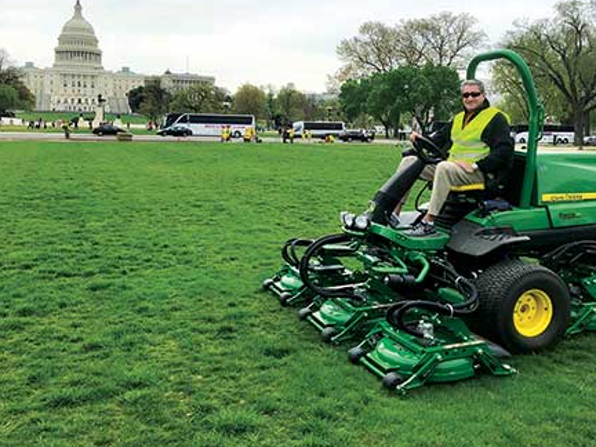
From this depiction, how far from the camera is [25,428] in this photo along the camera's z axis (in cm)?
386

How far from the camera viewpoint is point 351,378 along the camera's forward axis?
458 centimetres

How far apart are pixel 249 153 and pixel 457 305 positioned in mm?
28721

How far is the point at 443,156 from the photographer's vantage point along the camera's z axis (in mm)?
5979

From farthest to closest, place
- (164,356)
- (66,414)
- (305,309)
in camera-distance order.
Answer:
(305,309), (164,356), (66,414)

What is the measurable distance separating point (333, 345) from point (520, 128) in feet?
41.7

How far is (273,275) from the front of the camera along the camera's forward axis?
24.8 feet

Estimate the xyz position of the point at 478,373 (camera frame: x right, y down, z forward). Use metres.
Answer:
(1.41, 1.17, 4.68)

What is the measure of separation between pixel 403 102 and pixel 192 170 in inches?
1987

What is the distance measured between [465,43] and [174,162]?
58.0 m

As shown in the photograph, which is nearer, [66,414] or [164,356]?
[66,414]

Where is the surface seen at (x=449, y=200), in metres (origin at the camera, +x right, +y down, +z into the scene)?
(1.43, -0.22, 5.62)

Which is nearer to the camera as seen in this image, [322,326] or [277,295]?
[322,326]

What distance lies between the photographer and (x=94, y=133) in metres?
62.8

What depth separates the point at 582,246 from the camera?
5.81 m

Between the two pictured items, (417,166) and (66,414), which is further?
(417,166)

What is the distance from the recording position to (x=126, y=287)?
6.98 meters

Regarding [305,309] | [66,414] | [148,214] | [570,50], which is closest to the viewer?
[66,414]

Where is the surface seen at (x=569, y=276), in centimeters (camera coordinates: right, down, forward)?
(274, 54, 601)

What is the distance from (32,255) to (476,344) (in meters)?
6.33

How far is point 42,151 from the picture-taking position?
31185mm

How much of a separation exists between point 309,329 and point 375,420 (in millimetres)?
1802

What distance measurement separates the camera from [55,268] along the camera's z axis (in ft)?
25.5
